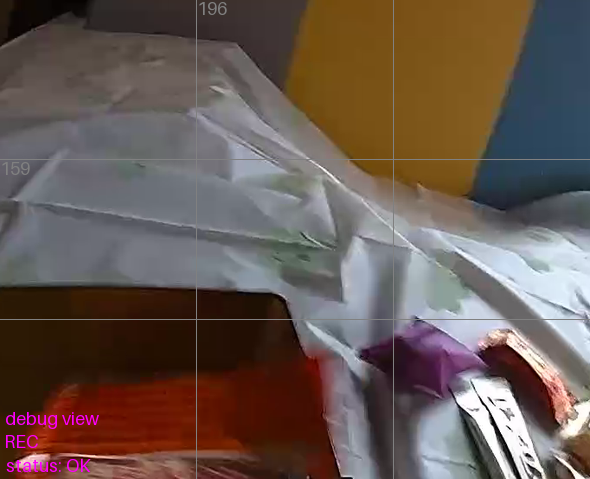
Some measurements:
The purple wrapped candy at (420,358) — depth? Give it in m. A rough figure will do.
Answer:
0.28
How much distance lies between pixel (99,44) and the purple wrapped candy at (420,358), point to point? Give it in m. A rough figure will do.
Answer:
0.67
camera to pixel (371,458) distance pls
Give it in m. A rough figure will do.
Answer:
0.25
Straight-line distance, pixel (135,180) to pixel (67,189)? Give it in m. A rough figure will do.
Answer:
0.06
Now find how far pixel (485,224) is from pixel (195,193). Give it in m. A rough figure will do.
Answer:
0.61
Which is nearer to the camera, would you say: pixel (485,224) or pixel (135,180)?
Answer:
pixel (135,180)
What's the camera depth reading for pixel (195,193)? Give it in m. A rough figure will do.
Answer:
0.42
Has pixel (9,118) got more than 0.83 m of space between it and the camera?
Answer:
no
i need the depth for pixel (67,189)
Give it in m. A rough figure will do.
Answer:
0.38
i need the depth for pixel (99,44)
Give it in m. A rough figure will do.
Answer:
0.71
